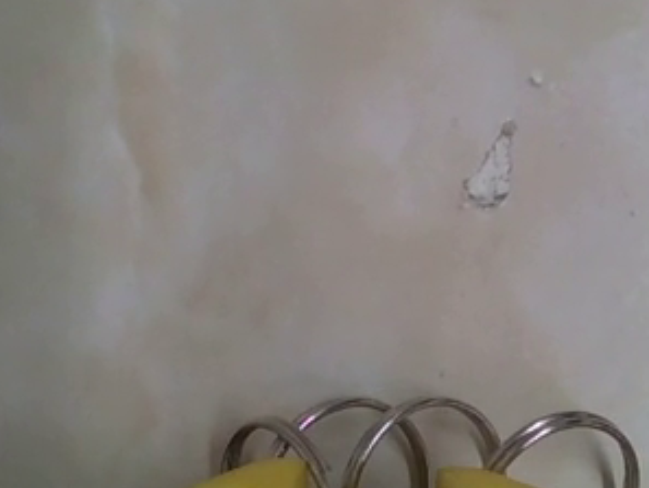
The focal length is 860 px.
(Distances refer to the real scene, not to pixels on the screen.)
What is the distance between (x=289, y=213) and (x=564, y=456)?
0.152ft

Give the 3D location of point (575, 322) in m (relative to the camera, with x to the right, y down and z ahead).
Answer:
(0.032, 0.010, 0.110)

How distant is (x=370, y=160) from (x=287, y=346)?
26 mm

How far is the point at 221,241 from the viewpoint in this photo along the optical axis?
0.112m

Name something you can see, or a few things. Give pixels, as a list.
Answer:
- keyring (416, 454)

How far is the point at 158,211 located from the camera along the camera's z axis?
4.45 inches

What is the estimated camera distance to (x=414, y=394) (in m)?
0.109

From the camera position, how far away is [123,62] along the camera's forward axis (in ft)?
0.378

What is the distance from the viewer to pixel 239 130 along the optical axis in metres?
0.114

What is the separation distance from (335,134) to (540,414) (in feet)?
0.146

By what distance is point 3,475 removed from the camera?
11.0cm

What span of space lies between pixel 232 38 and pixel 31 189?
33mm

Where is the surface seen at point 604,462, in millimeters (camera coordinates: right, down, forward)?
(35, 27, 108)

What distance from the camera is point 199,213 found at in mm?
113

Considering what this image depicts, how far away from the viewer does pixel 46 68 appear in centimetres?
11.6
